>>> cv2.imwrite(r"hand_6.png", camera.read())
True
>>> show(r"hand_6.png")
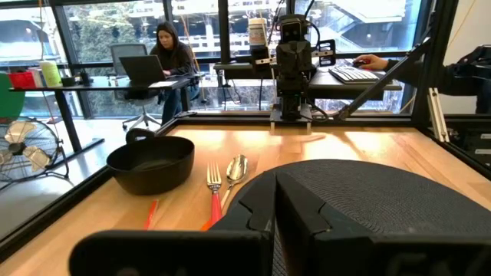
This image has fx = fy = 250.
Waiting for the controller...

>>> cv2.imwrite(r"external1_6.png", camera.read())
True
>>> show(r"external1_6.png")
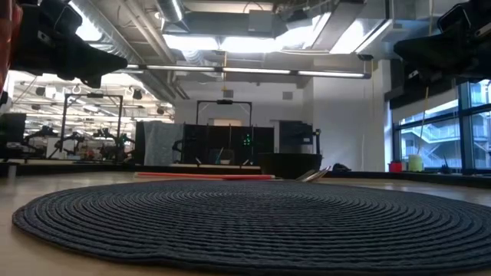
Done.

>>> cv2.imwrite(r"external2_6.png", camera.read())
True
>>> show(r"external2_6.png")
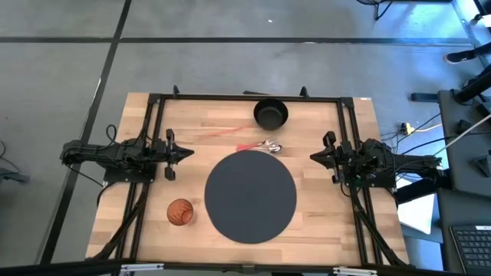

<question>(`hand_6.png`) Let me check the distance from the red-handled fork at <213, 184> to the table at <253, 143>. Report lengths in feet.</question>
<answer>Best guess: 0.7 ft.</answer>
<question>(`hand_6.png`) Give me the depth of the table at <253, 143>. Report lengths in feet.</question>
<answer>That's 2.1 ft.</answer>
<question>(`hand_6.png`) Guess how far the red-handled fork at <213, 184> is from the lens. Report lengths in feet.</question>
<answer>It's roughly 1.5 ft from the lens.</answer>
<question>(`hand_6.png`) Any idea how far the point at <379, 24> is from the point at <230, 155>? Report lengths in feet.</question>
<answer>10.3 ft or so.</answer>
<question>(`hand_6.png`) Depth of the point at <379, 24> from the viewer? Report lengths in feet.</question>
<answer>The depth is 9.5 ft.</answer>
